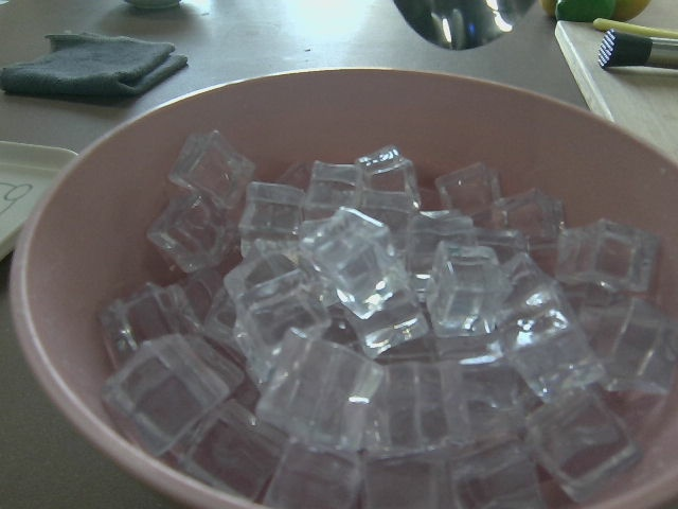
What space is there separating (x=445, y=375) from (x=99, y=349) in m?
0.101

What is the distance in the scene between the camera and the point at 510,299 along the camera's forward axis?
0.158 metres

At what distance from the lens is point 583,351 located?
0.140 meters

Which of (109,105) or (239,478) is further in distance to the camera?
(109,105)

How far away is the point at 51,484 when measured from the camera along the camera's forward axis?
0.176m

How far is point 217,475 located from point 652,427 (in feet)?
0.363

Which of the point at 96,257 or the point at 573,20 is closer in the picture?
the point at 96,257

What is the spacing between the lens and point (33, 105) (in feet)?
1.366

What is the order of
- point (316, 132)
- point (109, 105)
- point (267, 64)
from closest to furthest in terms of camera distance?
1. point (316, 132)
2. point (109, 105)
3. point (267, 64)

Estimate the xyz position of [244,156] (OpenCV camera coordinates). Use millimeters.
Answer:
(-42, -45, 219)

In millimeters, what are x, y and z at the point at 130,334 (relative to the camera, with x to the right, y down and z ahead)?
(-64, 24, 152)

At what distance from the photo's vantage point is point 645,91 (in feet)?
1.364

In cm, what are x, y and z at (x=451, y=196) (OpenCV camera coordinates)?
(4.9, -2.7, 21.7)

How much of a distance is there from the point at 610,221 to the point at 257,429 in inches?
5.46

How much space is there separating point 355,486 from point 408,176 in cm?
13.6

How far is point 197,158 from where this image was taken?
196 millimetres

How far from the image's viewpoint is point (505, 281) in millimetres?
163

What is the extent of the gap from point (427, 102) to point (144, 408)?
167 millimetres

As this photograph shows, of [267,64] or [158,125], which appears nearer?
[158,125]

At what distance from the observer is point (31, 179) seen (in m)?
0.324

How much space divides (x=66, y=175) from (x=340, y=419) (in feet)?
0.370

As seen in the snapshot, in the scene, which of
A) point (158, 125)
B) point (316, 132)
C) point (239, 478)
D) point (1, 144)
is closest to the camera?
point (239, 478)

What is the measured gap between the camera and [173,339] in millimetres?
138
